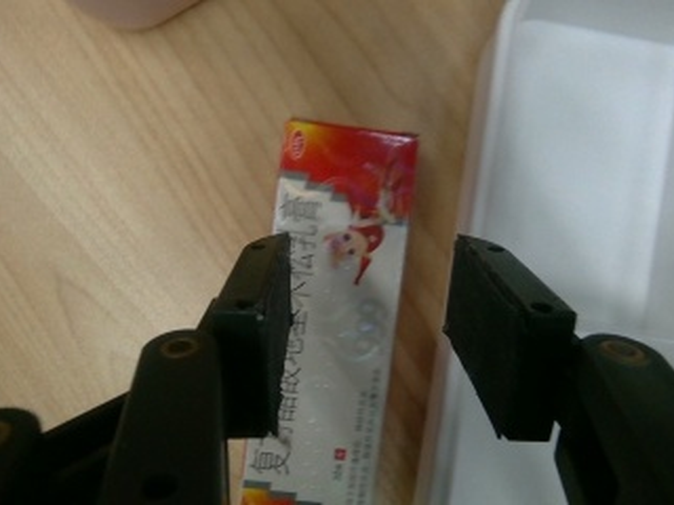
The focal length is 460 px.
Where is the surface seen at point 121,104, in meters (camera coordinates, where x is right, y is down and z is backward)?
(-0.071, -0.049, -0.149)

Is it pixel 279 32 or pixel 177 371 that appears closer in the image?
pixel 177 371

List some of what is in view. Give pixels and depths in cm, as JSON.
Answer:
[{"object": "white plastic compartment tray", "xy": [620, 158], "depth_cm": 16.7}]

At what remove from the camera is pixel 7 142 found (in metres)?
0.14

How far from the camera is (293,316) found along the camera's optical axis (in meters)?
0.13

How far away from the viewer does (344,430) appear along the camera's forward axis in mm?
133

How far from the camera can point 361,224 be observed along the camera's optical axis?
133 mm

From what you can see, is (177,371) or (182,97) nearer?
(177,371)

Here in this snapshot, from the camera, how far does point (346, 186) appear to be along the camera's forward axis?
131 mm

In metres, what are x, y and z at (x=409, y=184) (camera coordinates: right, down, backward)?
(0.021, -0.020, -0.134)

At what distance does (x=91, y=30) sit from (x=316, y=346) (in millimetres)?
126

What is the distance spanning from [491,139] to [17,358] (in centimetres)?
17.4

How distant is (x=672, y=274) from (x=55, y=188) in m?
0.22

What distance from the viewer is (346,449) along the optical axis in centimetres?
13.3

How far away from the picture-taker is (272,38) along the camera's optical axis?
15.3 cm

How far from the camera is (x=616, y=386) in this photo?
6.2 cm

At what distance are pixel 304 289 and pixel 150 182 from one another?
6.5 cm
